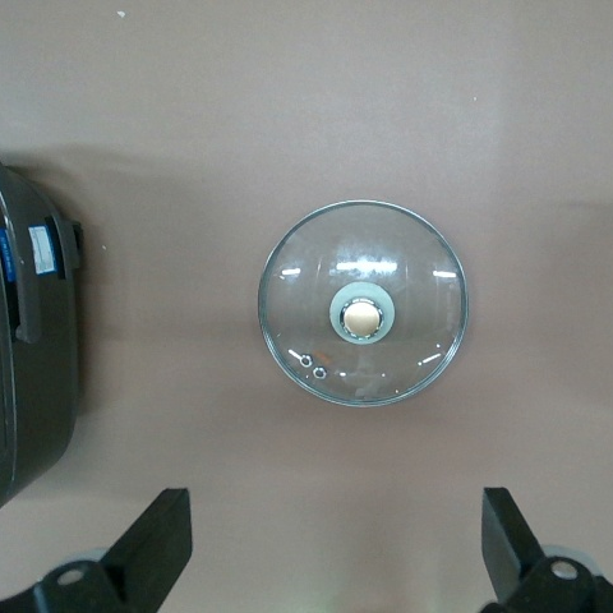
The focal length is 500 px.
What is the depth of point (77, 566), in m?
0.106
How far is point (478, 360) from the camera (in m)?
0.582
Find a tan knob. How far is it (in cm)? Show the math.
Position in the image: (360, 316)
Edges: (348, 305), (374, 331)
Size in the image = √((374 - 348)² + (331 - 305)²) = 37 px
Physical size ≈ 3.8 cm
Distance = focal length × physical size / size in the image = 500 × 3.8 / 37 = 51.4 cm
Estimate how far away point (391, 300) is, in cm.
53.8
